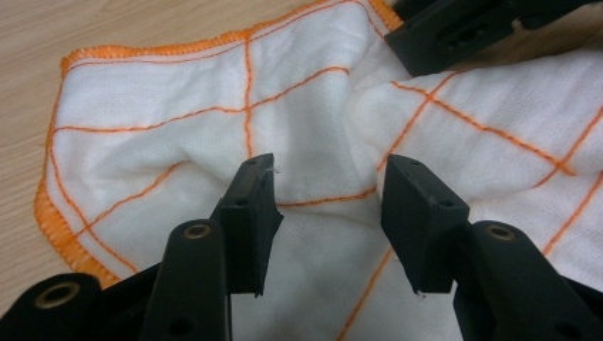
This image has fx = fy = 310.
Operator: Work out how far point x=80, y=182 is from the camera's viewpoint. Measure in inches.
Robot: 4.0in
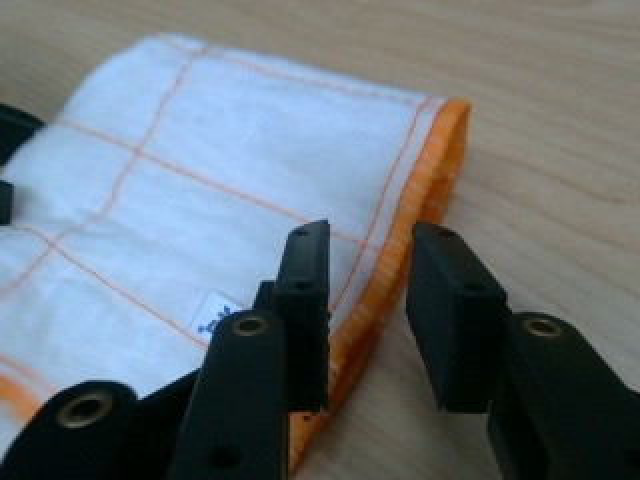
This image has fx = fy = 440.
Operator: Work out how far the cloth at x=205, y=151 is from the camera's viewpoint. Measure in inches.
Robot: 5.5in
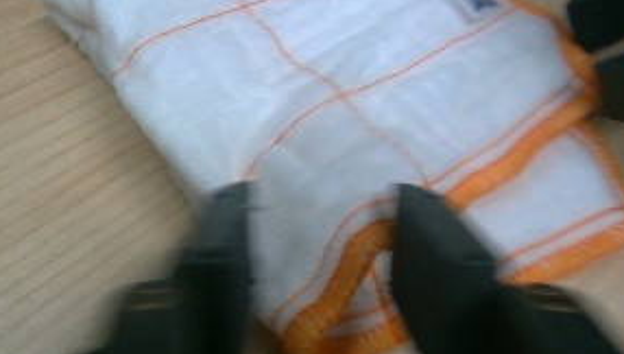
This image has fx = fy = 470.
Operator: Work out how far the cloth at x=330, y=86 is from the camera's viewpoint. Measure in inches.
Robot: 4.8in
